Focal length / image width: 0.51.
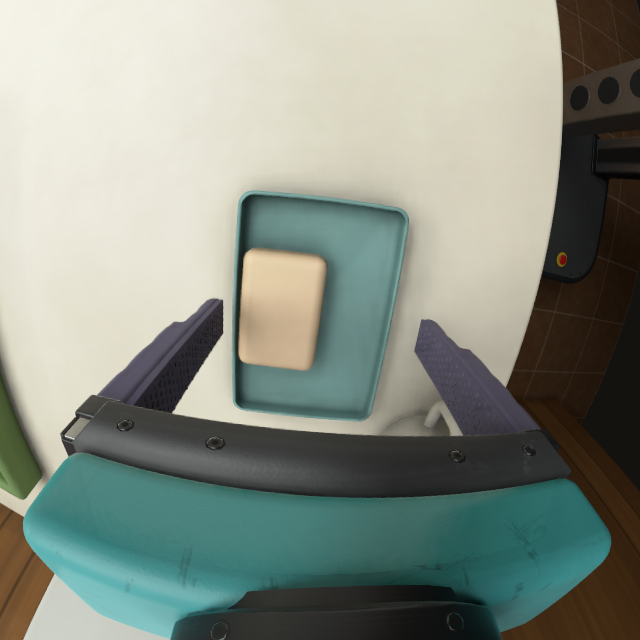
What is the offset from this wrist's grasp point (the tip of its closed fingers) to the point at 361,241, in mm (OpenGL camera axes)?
(29, 62, -26)

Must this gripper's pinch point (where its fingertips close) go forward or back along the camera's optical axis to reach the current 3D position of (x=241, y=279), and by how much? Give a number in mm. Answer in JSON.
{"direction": "forward", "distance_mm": 31}

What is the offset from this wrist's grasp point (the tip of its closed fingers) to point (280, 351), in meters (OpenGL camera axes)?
(-0.031, -0.019, -0.031)

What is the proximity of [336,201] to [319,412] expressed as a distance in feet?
0.574

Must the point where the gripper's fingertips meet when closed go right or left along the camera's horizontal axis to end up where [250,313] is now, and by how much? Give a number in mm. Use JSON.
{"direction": "left", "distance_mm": 51}

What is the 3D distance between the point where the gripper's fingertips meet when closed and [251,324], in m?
0.056

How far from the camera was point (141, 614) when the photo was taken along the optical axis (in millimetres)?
38

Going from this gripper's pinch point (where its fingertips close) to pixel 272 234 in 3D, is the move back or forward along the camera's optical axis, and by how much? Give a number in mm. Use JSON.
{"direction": "forward", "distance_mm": 23}

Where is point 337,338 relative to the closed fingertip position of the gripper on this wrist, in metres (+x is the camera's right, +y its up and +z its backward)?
(0.013, -0.011, -0.053)

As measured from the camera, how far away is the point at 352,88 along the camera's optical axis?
19.5 cm

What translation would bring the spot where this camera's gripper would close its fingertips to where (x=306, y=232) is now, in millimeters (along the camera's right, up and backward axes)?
(-11, 68, -23)

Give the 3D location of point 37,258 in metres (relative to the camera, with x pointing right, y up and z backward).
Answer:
(-0.282, 0.061, -0.233)

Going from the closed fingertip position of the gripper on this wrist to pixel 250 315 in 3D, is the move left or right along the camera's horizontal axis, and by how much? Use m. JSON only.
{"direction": "left", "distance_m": 0.051}

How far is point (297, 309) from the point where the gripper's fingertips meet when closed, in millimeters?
28

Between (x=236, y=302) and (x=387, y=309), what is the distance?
114mm

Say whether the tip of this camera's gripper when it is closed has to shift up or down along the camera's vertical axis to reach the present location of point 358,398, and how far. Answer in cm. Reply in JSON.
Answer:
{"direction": "down", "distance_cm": 6.6}

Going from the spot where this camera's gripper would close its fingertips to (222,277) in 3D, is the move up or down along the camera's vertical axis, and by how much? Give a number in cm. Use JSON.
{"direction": "up", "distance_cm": 3.7}

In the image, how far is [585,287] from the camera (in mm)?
1148

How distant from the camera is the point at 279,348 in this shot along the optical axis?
239 millimetres

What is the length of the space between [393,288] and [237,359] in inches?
5.37
